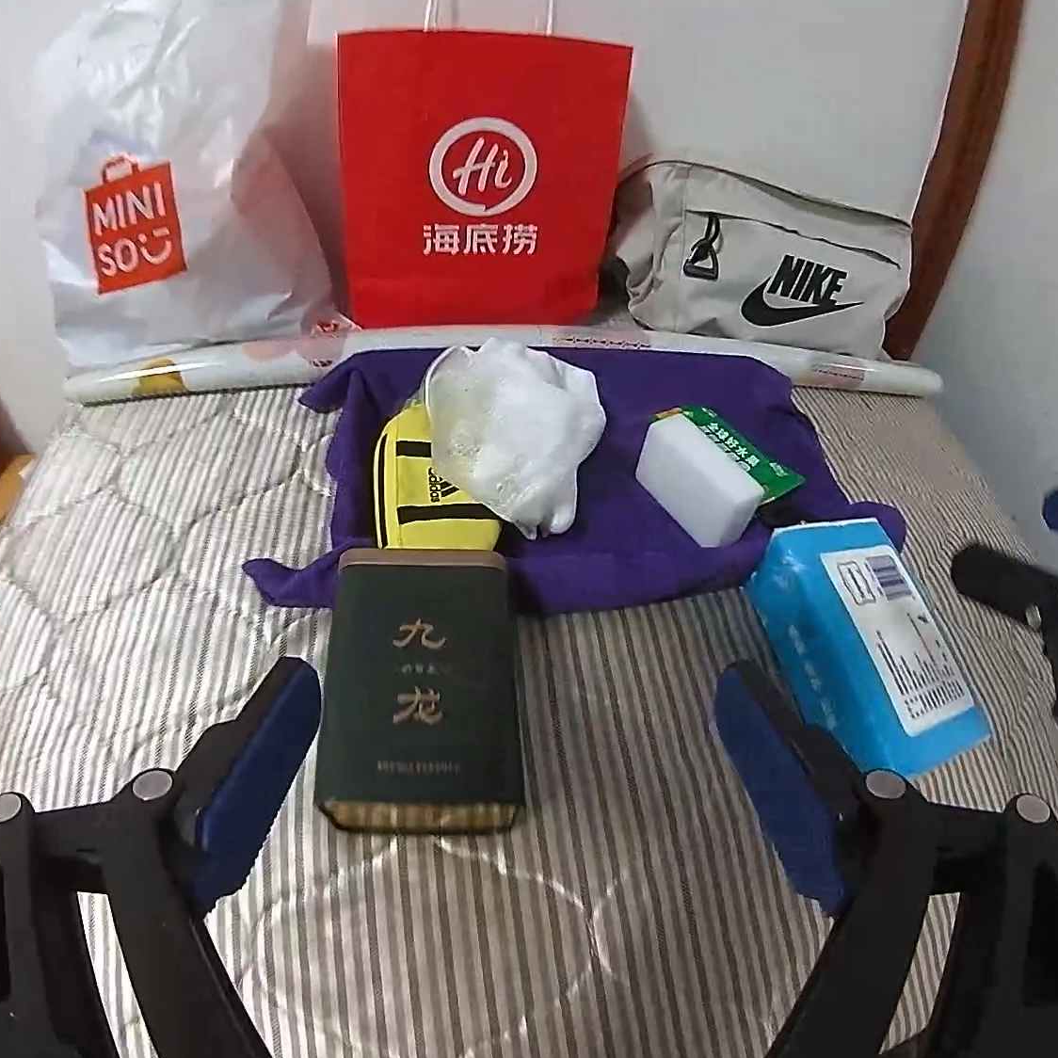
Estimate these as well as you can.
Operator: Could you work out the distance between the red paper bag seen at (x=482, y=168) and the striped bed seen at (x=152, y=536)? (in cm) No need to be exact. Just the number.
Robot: 36
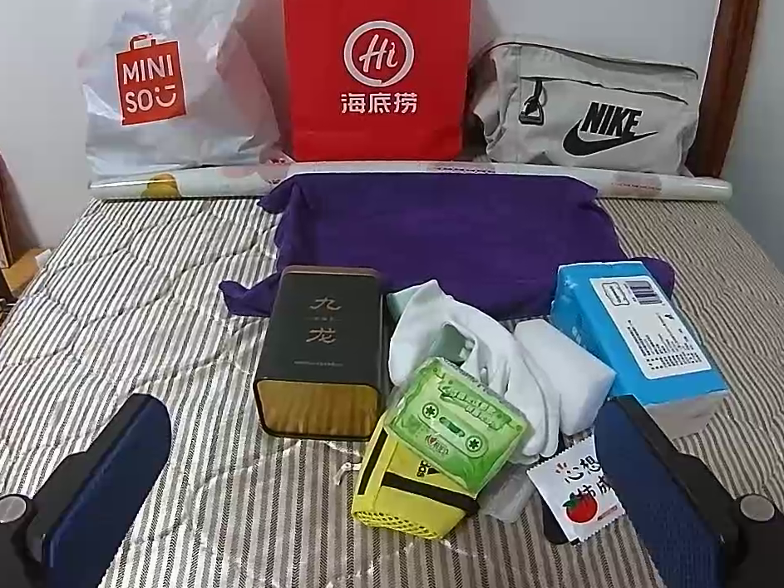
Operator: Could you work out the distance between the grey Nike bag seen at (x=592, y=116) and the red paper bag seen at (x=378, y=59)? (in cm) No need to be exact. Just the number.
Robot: 29
